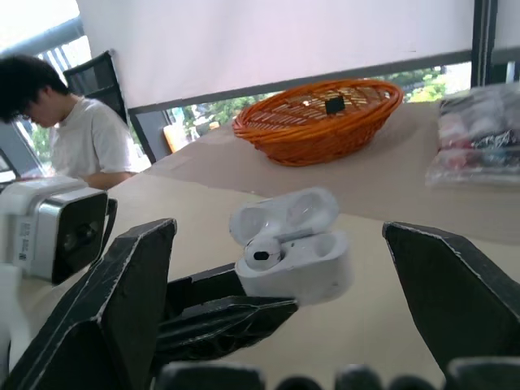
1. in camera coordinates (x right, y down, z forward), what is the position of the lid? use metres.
(0.015, 0.009, 0.150)
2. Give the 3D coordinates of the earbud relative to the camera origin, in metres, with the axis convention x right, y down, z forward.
(0.001, 0.025, 0.142)
